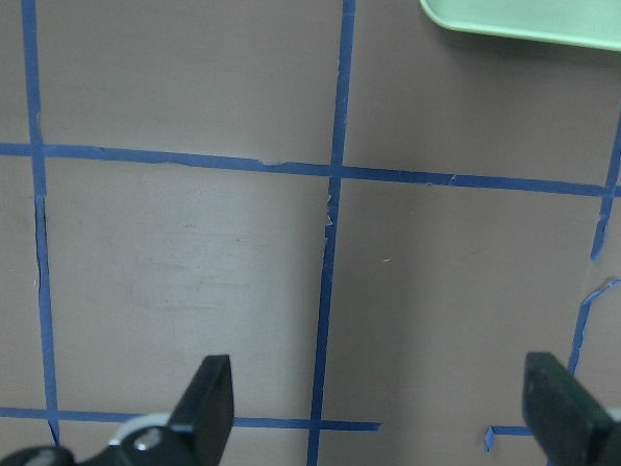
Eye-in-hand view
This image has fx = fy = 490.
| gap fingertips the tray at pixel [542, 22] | 34.8cm |
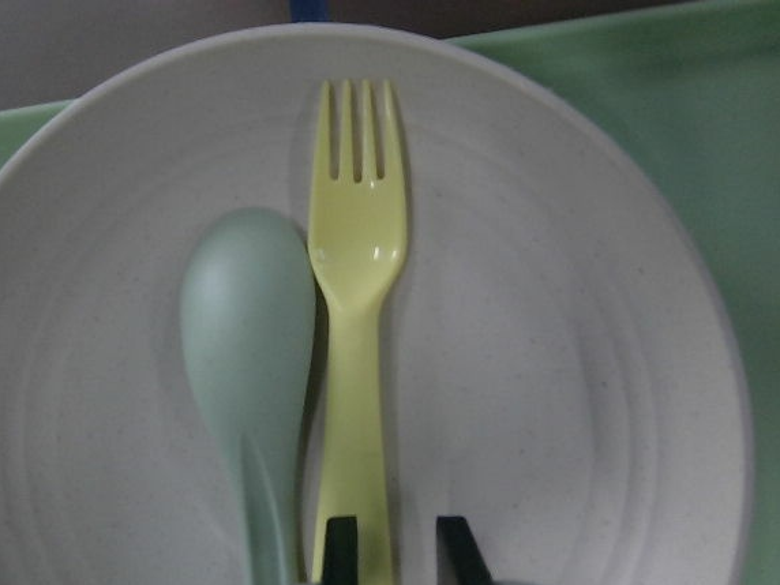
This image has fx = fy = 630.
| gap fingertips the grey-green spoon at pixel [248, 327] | 6.9cm |
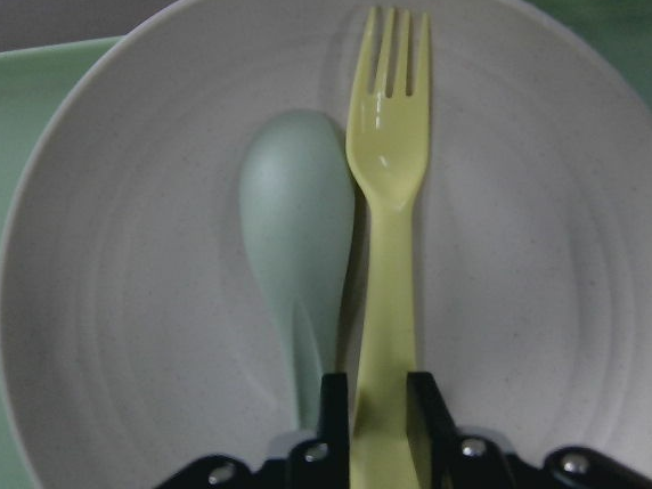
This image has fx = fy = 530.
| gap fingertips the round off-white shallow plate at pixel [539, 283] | 6.2cm |
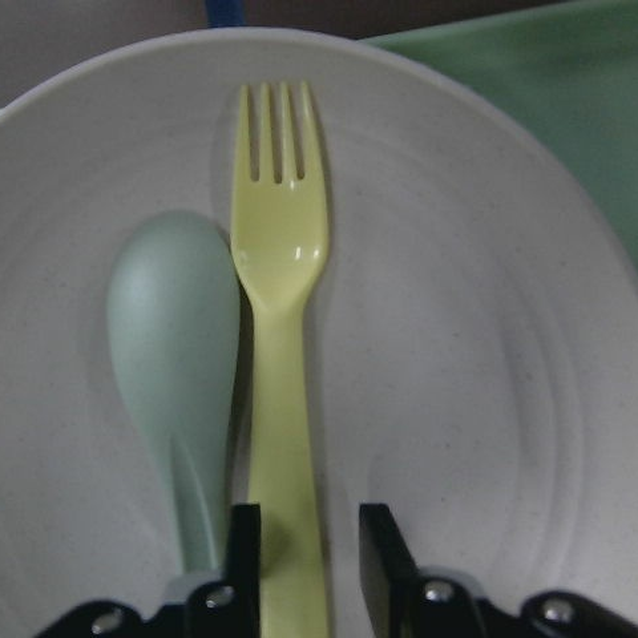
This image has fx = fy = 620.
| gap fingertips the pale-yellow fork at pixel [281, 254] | 7.6cm |
